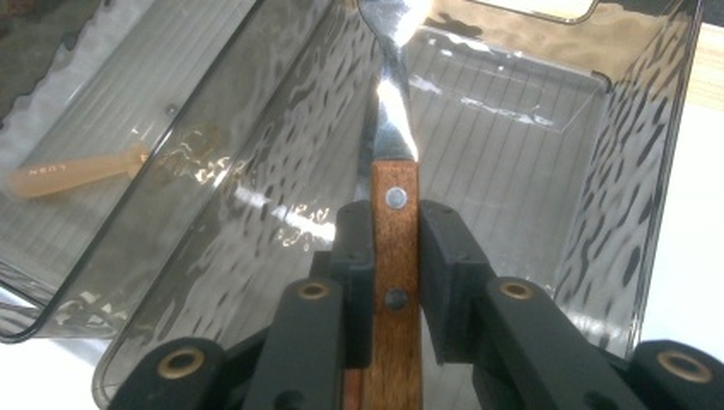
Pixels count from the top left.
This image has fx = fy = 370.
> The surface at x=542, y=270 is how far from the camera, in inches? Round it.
It's roughly 8 inches from the lens.
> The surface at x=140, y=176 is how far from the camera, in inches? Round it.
It's roughly 6 inches from the lens.
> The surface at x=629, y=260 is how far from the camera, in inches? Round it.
It's roughly 5 inches from the lens.
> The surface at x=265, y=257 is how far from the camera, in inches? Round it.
It's roughly 8 inches from the lens.
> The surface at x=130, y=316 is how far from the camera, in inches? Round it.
It's roughly 5 inches from the lens.
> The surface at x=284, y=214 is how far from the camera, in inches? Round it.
It's roughly 8 inches from the lens.
